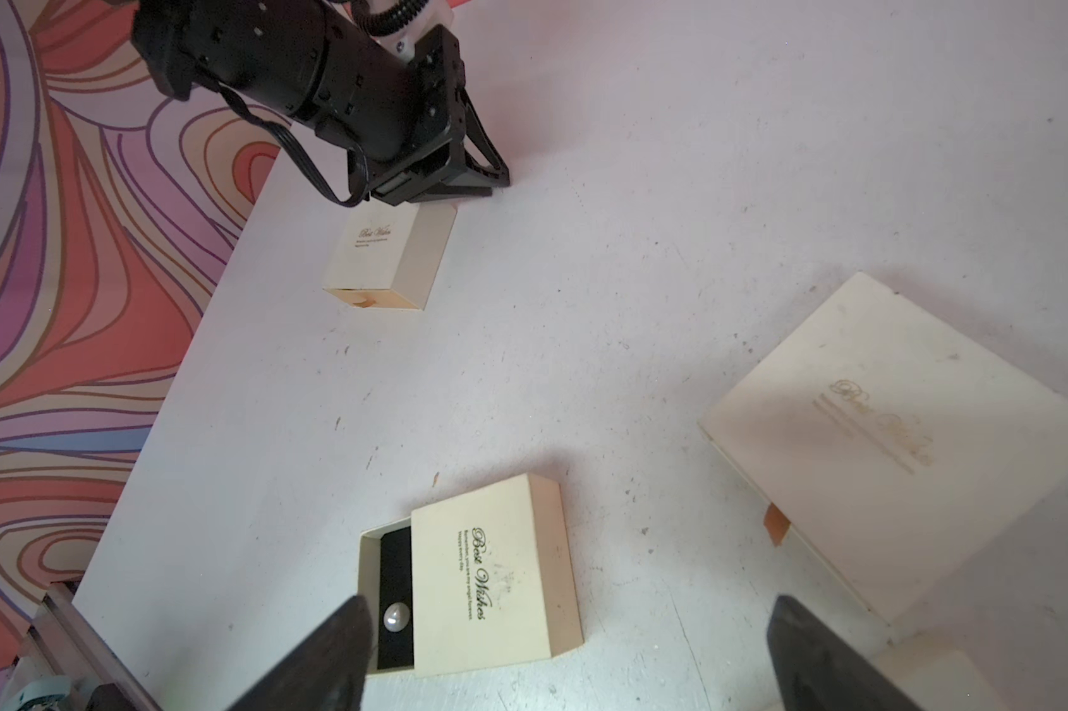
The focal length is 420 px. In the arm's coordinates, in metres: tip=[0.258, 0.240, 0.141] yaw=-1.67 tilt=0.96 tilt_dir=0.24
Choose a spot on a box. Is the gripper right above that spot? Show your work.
Box: pixel (490, 590)
Spot straight below the gripper: (685, 602)
Gap right in the image ≈ -0.091 m
Gap up in the image ≈ 0.004 m
Image right, in the arm's axes = (cos(yaw), sin(yaw)) = (cos(-1.67), sin(-1.67)) = (-0.099, -0.995)
Image up, in the arm's axes = (-sin(yaw), cos(yaw)) = (0.995, -0.099)
Move = gap right · image right + gap up · image up = -0.091 · (-0.099, -0.995) + 0.004 · (0.995, -0.099) = (0.013, 0.090) m
Target = tip + move = (0.258, 0.240) + (0.013, 0.090) = (0.271, 0.330) m
Distance to move = √(0.013² + 0.090²) = 0.091 m
Lined up (within 0.02 m)? 0.091 ≥ 0.02, so no
